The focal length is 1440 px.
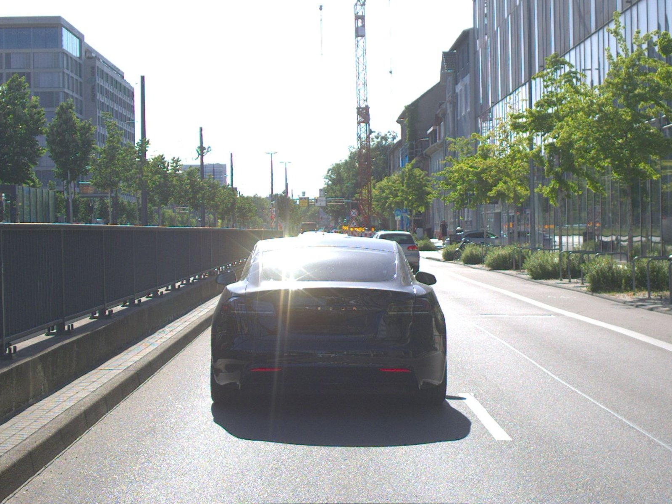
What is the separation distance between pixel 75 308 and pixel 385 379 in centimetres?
372

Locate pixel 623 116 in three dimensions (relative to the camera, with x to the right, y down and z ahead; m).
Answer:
(6.76, -3.15, 33.74)

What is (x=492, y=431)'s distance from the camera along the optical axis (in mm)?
10734

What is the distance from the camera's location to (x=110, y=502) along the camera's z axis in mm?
7728

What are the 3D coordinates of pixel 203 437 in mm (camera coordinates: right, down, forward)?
(-947, 1316, 10314)

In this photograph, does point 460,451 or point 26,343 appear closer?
point 460,451

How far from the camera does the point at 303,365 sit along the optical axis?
1086 cm

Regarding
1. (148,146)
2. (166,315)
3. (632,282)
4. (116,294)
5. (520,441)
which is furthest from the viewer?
(148,146)

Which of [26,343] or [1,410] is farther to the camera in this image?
[26,343]

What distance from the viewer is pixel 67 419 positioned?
995 centimetres

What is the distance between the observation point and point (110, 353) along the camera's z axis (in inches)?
554

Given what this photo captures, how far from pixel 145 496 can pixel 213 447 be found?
1823 millimetres

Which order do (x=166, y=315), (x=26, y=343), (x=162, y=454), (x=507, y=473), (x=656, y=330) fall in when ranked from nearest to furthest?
(x=507, y=473)
(x=162, y=454)
(x=26, y=343)
(x=166, y=315)
(x=656, y=330)

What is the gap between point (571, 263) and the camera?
44.2m

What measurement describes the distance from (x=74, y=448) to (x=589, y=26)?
54.2 meters

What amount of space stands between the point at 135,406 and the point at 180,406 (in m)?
0.37

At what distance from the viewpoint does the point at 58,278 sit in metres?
12.6

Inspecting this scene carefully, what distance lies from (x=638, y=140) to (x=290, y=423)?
24.2 metres

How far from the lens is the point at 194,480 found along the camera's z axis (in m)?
8.49

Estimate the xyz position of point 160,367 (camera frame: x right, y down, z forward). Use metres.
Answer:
(-1.75, 1.15, 14.37)

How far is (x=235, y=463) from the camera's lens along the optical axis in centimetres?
924

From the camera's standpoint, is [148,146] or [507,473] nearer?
[507,473]

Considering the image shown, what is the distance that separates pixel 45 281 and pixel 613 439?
488 cm
